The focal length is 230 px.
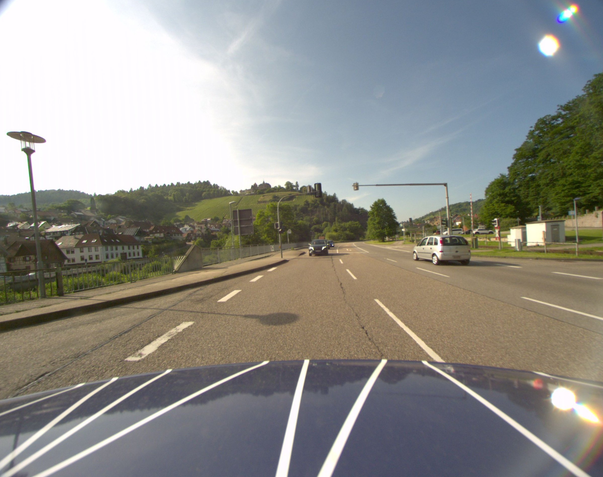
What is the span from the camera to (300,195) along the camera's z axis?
69.2 ft

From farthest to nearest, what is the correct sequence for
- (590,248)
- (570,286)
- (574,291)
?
(590,248), (570,286), (574,291)

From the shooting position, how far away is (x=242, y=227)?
21.6 meters

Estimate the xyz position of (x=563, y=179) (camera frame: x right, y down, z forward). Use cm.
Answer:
(5995, -1350, 5124)

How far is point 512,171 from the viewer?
74037 mm

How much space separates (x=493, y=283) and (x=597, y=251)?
1659 centimetres

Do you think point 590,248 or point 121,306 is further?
point 590,248

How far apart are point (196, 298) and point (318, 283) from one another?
4.02 m

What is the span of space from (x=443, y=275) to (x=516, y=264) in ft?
18.2

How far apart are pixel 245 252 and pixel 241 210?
12.9 feet

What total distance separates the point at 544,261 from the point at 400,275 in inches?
387

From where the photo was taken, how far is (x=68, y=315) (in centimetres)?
557

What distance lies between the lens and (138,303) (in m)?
6.83

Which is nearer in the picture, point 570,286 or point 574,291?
point 574,291

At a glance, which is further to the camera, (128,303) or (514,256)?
(514,256)

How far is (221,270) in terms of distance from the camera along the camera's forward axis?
13.0m

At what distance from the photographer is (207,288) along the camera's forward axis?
8939 mm

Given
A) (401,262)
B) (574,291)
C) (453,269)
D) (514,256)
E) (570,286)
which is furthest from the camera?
(514,256)

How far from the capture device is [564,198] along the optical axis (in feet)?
168

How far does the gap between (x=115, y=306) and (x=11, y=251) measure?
8067cm

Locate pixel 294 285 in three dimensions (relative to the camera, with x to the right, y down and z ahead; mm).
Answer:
(-256, 1771, 8564)

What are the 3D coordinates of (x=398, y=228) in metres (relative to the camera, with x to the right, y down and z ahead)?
(33.22, -3.45, 77.49)

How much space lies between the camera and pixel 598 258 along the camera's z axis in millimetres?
11925
